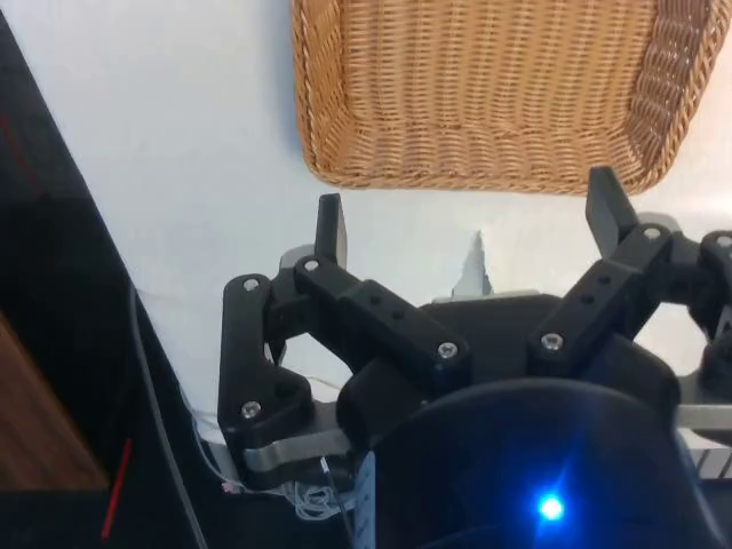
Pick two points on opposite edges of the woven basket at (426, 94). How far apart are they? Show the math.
Actual size ~ 29.7 cm
Edges: (296, 96), (700, 96)
Size in pixels = 700 - 296 = 404 px
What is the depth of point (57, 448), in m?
1.061
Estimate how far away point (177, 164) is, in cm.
64.1
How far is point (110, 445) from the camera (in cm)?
117.7
